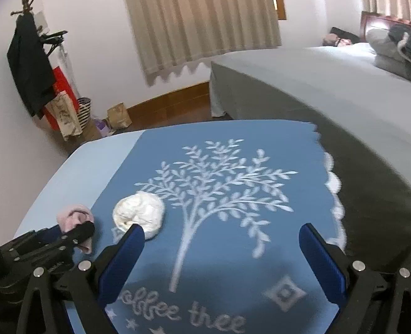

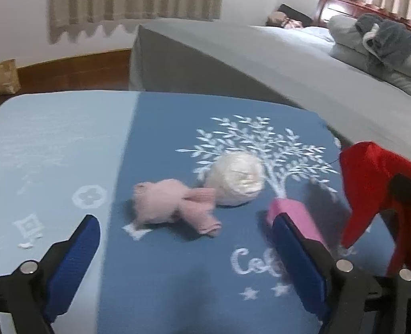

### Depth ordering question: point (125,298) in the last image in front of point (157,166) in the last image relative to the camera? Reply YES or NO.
YES.

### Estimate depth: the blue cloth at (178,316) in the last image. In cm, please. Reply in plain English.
Roughly 14.9 centimeters.

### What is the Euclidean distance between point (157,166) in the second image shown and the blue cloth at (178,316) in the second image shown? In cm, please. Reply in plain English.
I get 16.1 centimeters.

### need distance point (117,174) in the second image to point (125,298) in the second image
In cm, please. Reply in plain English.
Just about 13.3 centimeters.

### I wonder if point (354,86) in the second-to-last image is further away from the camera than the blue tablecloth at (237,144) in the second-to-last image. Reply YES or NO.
YES.

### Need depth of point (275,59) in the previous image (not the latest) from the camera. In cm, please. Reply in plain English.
94.7 centimeters.

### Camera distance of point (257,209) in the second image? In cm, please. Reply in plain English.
23.5 centimeters from the camera.

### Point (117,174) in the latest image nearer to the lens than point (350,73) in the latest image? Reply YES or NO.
YES.

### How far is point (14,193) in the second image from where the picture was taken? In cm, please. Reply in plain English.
19.6 centimeters, roughly.

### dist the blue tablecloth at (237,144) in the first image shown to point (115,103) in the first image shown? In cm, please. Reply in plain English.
Somewhere around 201.1 centimeters.

